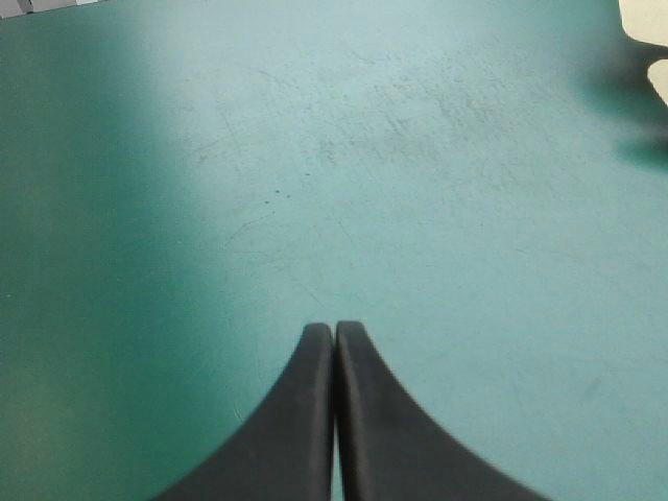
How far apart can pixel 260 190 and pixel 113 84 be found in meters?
0.225

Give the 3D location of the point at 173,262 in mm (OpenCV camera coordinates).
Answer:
(-104, 25, 346)

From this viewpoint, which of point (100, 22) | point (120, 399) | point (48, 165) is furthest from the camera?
point (100, 22)

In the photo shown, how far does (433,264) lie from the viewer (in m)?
0.336

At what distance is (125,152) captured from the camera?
430 mm

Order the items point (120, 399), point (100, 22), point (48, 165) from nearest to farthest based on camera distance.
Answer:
point (120, 399)
point (48, 165)
point (100, 22)

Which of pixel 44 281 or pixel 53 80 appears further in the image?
pixel 53 80

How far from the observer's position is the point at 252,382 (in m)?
0.284

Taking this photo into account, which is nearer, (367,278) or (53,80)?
(367,278)

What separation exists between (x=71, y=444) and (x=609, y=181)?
0.386m

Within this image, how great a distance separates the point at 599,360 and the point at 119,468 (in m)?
0.256

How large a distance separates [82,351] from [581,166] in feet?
1.206

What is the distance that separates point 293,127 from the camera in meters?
0.446

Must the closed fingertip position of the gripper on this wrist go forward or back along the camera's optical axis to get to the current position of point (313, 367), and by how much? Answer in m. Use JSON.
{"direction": "back", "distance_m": 0.027}

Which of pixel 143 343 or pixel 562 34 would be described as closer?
pixel 143 343

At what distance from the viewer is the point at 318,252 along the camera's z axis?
34.7cm

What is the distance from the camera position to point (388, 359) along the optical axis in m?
0.290

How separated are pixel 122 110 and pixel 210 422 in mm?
318

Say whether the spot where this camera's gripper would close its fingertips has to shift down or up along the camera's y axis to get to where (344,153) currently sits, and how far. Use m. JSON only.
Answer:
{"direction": "up", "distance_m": 0.089}

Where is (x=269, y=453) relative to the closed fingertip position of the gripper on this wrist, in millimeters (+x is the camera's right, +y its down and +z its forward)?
(-10, -1, -51)

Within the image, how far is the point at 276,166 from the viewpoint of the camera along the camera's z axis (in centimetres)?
41.1

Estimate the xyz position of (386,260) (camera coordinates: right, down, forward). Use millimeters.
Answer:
(37, 24, 339)

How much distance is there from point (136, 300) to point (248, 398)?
103mm

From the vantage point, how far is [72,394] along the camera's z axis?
28.5 cm

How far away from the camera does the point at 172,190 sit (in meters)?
0.396

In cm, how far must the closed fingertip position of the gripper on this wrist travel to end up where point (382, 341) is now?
18.4

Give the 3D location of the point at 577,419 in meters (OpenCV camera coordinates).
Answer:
(0.125, 0.098, 0.263)
